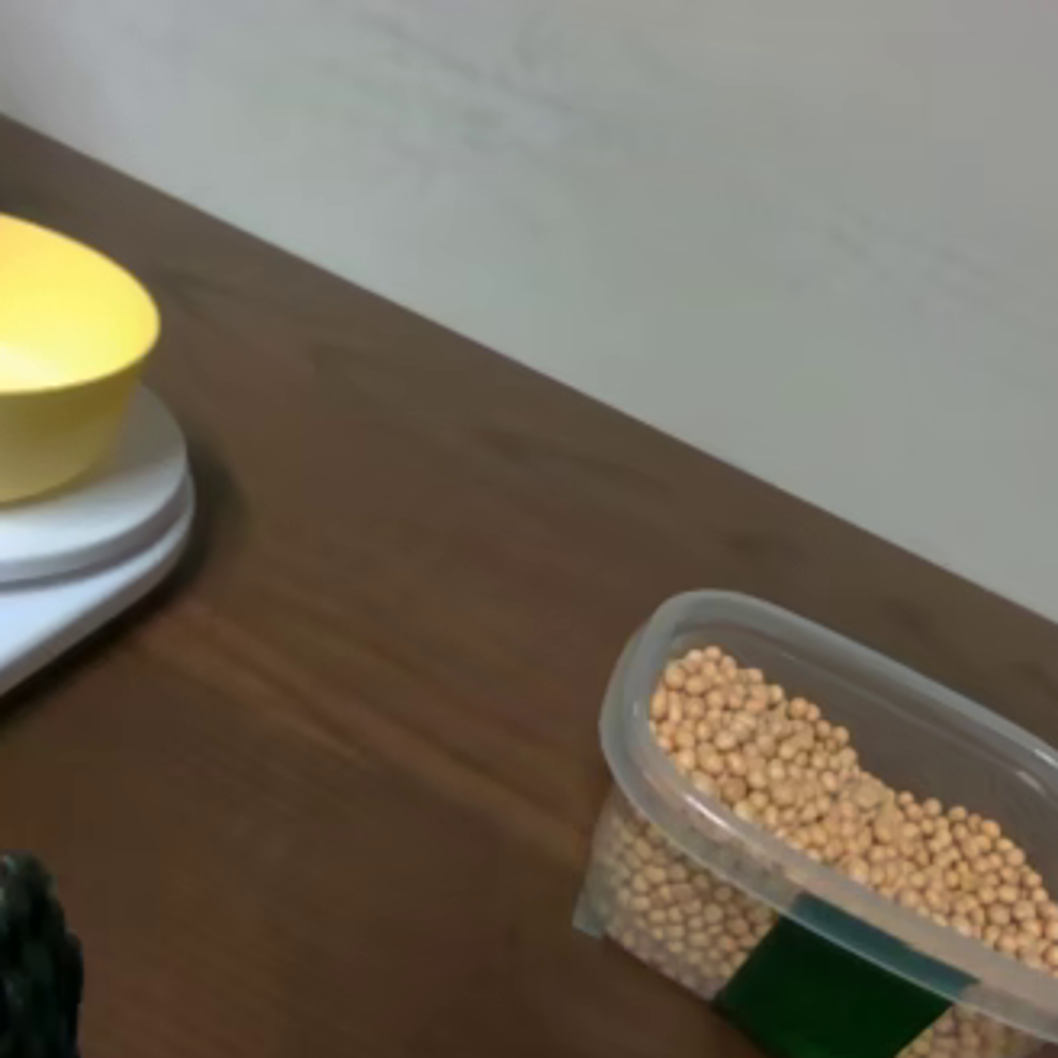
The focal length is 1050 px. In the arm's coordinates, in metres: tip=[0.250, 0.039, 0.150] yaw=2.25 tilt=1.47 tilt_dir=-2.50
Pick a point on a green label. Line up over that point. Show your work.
Green label: pixel (834, 998)
Going straight down, the gripper lands: below the image
Gap right in the image ≈ 0.116 m
Gap up in the image ≈ 0.108 m
Image right, in the arm's axes = (cos(yaw), sin(yaw)) = (cos(2.25), sin(2.25)) = (-0.628, 0.778)
Image up, in the arm's axes = (-sin(yaw), cos(yaw)) = (-0.778, -0.628)
Move = gap right × image right + gap up × image up = 0.116 × (-0.628, 0.778) + 0.108 × (-0.778, -0.628) = (-0.157, 0.022) m
Goal = tip + move = (0.250, 0.039) + (-0.157, 0.022) = (0.093, 0.061) m
Length of the move = √((-0.157)² + 0.022²) = 0.159 m
Lined up to begin with (within 0.02 m)? 0.159 ≥ 0.02, so no
